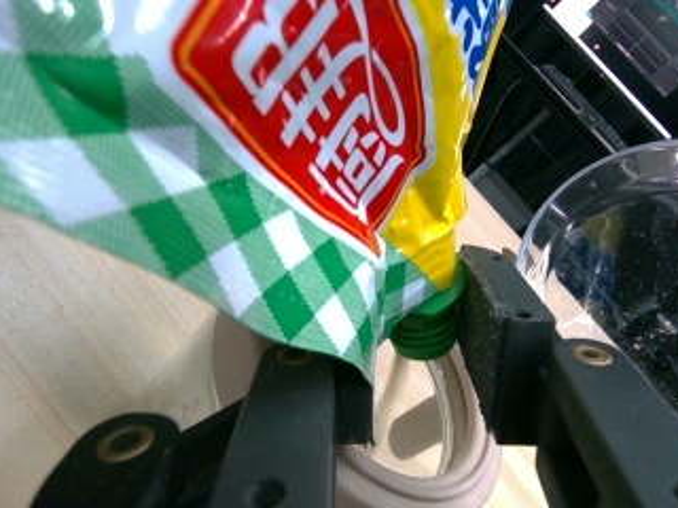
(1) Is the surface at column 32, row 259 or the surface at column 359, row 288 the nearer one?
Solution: The surface at column 359, row 288 is nearer the lens.
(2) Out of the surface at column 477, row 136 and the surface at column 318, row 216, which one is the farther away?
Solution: The surface at column 477, row 136, I'd say.
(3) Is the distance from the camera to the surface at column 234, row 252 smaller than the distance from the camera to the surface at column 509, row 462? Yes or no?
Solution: yes
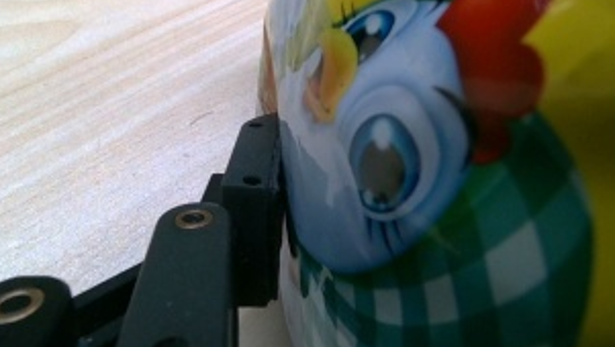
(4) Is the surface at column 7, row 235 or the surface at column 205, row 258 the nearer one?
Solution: The surface at column 205, row 258 is nearer the lens.
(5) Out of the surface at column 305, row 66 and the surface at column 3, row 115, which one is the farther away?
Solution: The surface at column 3, row 115, I'd say.
